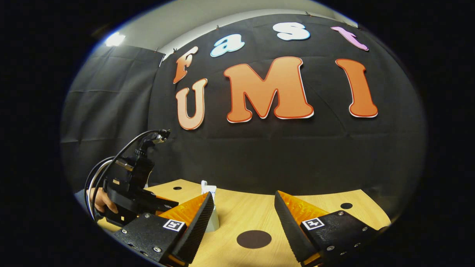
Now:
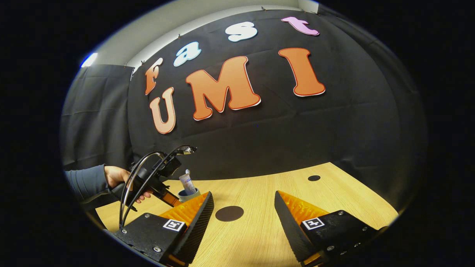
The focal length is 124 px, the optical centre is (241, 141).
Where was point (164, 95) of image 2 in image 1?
[195, 86]
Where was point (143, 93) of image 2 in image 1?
[171, 81]
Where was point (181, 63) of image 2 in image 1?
[220, 54]
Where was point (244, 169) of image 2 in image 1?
[274, 187]
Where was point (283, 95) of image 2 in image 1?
[338, 112]
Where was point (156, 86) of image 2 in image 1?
[187, 75]
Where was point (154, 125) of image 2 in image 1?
[177, 118]
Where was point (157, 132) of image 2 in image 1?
[179, 126]
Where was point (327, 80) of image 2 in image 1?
[380, 102]
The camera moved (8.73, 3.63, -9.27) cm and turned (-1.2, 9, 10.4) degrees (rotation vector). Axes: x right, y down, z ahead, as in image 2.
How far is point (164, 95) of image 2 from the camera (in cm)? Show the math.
Match in image 1: (195, 86)
Lens distortion: too large to triangulate
Depth ~ 66.3 cm
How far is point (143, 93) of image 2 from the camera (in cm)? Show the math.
Match in image 1: (171, 81)
Lens distortion: too large to triangulate
Depth ~ 73.0 cm
